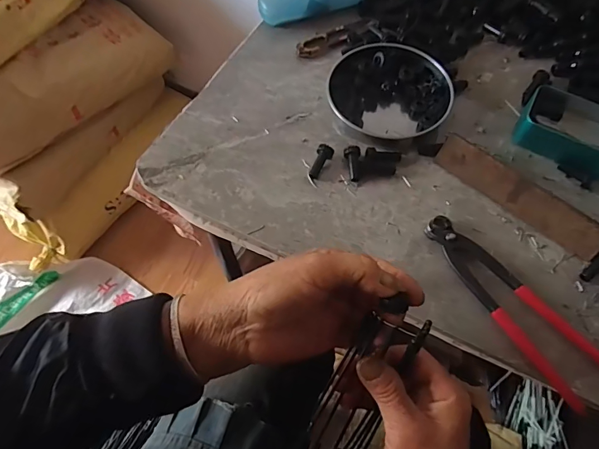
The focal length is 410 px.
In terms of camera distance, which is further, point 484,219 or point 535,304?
point 484,219

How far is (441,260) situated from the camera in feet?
1.269

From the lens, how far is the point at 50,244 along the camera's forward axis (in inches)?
44.84

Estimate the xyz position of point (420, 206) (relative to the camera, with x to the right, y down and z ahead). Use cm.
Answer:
(12.6, -1.8, 41.8)

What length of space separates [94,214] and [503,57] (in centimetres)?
109.8

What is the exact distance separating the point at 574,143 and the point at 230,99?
394 mm

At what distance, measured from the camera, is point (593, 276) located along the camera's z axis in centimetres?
37.9

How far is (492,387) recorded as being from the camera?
40.91 inches

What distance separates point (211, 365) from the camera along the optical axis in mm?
255

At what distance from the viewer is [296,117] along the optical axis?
0.477m

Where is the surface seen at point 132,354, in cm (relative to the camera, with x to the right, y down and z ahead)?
(-9.7, 7.6, 23.9)

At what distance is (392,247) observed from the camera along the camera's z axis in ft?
1.304

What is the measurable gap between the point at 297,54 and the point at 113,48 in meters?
0.747

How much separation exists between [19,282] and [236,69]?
39.61 inches

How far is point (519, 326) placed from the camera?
361 millimetres

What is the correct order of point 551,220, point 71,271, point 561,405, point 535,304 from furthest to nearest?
point 71,271 → point 561,405 → point 551,220 → point 535,304

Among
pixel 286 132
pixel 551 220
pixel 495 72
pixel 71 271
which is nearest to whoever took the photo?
pixel 551 220

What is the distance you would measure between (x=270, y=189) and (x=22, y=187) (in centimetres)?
85.8

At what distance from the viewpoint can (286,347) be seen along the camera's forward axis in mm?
268

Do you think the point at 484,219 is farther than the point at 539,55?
No

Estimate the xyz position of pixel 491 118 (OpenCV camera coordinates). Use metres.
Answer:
(0.231, -0.128, 0.483)

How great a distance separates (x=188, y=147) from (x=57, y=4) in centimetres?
78.6
